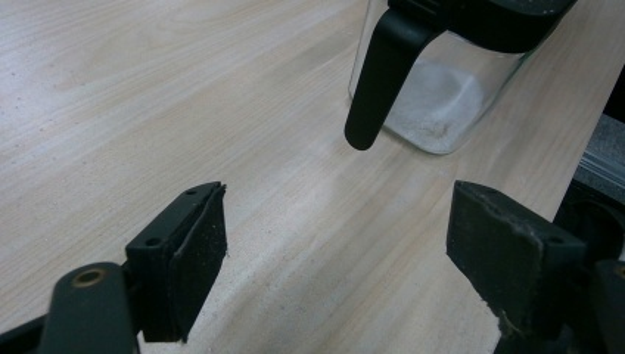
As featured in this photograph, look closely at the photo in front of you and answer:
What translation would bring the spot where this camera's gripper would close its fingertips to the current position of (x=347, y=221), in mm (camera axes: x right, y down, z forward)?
(6, 13, 36)

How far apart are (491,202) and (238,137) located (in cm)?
12.7

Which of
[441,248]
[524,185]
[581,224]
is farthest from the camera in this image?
[581,224]

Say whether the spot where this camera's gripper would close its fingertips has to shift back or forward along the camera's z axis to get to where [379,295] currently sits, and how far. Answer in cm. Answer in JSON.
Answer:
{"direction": "forward", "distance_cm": 1.8}

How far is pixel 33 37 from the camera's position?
19.9cm

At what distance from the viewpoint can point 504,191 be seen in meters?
0.168

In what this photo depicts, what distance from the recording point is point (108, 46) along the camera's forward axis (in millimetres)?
201

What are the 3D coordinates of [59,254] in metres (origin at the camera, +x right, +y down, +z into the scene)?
(-0.102, 0.031, 0.128)

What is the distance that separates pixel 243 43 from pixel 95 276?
18.8 centimetres

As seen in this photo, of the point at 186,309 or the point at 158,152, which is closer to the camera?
the point at 186,309

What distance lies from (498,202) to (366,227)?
7.4cm

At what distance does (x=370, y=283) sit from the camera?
0.134 metres

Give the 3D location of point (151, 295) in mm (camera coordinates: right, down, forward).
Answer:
(-33, 24, 65)

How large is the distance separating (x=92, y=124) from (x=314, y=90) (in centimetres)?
12.3

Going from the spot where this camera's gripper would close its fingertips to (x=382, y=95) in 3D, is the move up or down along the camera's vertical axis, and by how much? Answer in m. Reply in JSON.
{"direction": "up", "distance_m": 0.039}

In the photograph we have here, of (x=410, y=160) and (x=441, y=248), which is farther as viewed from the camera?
(x=410, y=160)

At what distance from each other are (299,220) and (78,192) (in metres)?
0.101

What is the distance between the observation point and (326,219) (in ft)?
0.488

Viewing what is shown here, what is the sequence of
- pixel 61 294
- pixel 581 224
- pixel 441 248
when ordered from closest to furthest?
pixel 61 294 < pixel 441 248 < pixel 581 224

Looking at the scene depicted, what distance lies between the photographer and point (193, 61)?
20.0 cm

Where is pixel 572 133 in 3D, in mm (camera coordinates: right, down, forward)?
(162, -27, 198)

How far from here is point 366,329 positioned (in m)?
0.124

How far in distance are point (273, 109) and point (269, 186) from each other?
0.052 meters

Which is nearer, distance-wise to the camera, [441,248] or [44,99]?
[441,248]

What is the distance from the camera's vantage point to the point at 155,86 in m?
0.185

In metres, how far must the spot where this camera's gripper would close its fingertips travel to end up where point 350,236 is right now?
0.038

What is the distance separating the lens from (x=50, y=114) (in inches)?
6.55
